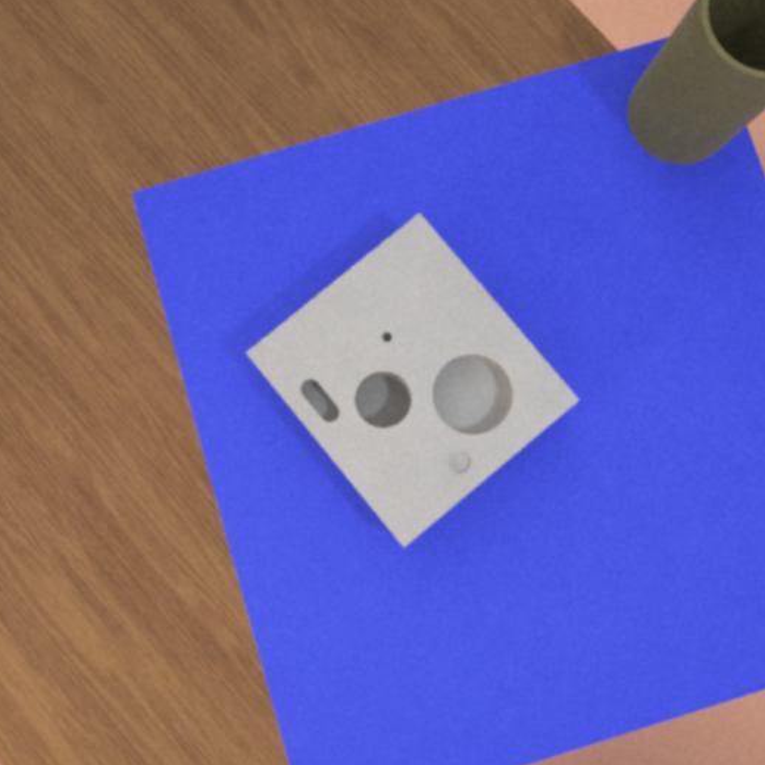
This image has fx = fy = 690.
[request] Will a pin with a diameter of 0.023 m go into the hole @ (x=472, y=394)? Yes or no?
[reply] Yes
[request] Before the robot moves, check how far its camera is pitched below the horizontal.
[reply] 85 deg
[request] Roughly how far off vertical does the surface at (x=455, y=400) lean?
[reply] 90 deg
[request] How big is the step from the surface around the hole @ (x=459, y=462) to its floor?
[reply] 0.003 m
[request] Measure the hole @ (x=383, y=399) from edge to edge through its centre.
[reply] 0.032 m
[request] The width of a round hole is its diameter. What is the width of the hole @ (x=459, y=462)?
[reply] 0.012 m
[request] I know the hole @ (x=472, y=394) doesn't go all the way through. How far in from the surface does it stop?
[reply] 0.016 m
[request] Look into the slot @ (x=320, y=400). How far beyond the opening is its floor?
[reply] 0.015 m
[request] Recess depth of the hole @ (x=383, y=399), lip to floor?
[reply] 0.027 m
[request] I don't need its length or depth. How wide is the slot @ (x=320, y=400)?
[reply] 0.011 m
